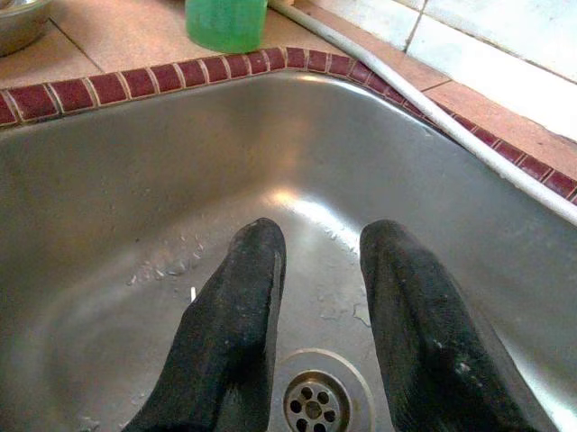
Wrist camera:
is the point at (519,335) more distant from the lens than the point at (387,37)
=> No
